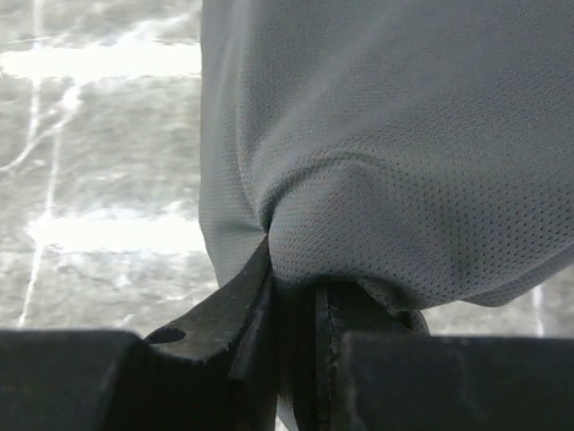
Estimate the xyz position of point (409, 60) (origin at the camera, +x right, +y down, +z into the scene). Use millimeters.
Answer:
(34, -44, 131)

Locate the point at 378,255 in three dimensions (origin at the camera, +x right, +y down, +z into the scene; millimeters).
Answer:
(20, 9, 105)

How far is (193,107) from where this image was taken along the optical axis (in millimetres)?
331

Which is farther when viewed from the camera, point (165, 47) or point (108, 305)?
point (108, 305)

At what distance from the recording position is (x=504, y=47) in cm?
12.8

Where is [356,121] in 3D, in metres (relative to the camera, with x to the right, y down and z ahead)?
(0.018, -0.024, 0.121)

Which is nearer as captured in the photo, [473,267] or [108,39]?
[473,267]

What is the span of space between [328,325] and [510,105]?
0.251 ft

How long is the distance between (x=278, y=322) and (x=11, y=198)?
0.353 m

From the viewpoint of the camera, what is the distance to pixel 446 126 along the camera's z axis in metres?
0.116

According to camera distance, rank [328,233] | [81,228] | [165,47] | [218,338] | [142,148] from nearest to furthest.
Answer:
[218,338] → [328,233] → [165,47] → [142,148] → [81,228]

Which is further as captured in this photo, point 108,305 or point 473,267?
point 108,305

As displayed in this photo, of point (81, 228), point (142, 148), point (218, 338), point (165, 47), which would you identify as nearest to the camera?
point (218, 338)

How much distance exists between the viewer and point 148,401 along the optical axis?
36 mm

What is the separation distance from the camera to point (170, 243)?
0.366 metres

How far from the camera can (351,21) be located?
0.476ft

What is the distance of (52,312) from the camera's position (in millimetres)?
400

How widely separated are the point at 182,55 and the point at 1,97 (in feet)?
0.456

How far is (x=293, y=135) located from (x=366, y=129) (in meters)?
0.021

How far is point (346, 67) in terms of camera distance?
0.443 feet

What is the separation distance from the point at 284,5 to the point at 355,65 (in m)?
0.036

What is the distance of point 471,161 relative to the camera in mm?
109

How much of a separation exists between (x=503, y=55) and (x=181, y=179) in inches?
10.27
